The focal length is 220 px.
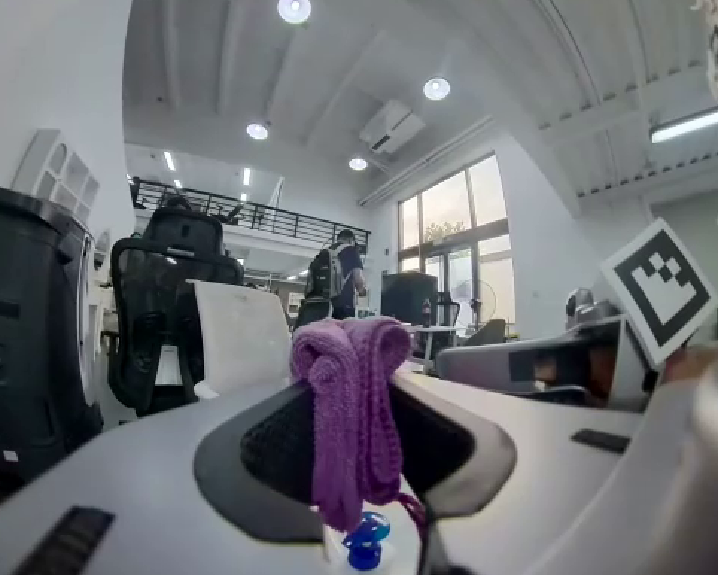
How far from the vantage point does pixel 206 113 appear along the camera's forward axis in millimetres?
4128

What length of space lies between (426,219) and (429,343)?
4955 mm

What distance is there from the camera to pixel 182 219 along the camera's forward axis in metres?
0.65

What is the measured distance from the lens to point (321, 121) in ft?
15.88

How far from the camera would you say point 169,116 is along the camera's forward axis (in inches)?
144.00

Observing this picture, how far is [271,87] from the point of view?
394.8 centimetres

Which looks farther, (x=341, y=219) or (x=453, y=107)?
(x=341, y=219)

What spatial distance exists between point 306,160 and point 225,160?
91.19 inches

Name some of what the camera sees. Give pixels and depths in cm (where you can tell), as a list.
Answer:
- soap dispenser [365,565]
- cloth [350,401]: 8.3 cm

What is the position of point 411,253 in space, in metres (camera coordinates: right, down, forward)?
(1.473, -0.919, 6.147)

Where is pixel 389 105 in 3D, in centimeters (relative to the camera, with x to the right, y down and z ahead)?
(72.3, -395.5, 401.1)

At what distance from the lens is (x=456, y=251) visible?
5.10 metres

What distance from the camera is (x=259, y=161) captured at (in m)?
5.38

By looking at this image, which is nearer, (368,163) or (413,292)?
(413,292)

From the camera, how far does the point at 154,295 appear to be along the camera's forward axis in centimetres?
63.6

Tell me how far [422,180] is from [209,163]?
5.98m

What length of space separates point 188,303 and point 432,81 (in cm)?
526.9

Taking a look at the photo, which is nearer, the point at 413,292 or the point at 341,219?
the point at 413,292
